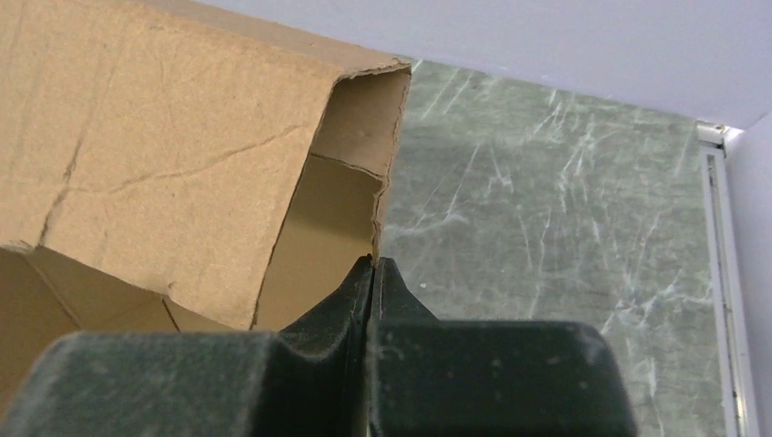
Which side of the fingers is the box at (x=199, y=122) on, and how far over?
left 4.1 cm
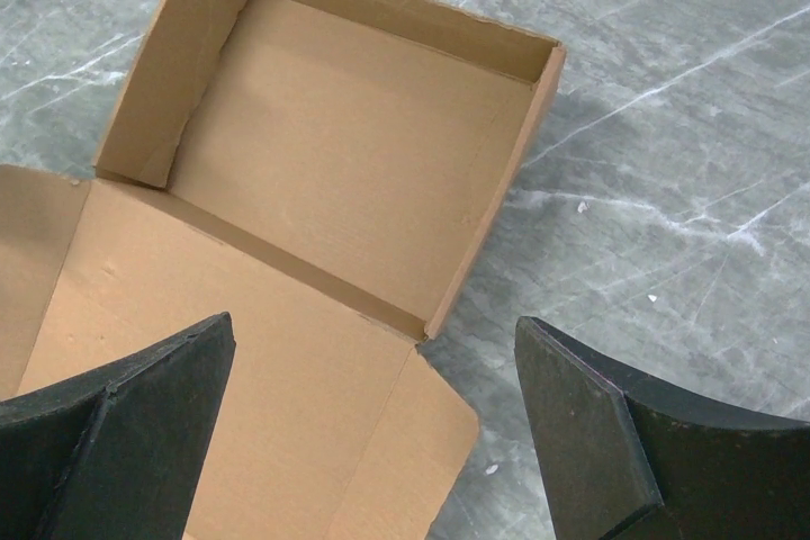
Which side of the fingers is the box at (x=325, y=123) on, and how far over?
left 4.7 cm
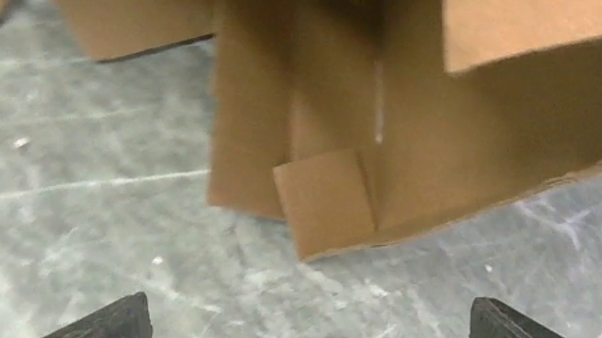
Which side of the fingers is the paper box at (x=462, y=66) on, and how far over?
right 3.6 cm
